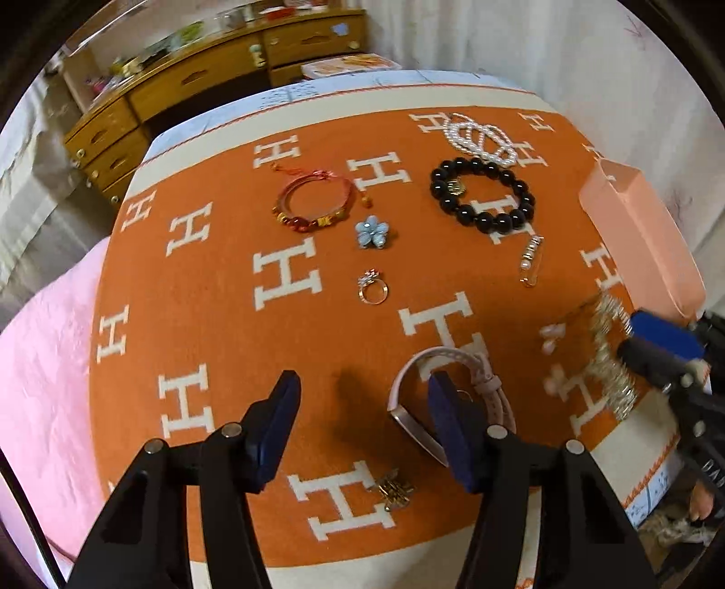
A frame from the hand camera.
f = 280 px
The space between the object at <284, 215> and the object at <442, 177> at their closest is 60 mm.
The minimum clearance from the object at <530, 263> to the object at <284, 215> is 129 mm.
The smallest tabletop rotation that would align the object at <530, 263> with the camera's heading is 37 degrees.
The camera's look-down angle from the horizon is 65 degrees.
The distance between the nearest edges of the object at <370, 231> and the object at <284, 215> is 22 mm.
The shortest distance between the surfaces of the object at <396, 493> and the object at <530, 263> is 146 mm.
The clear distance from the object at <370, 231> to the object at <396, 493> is 134 mm.
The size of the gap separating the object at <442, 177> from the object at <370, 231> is 49 mm.
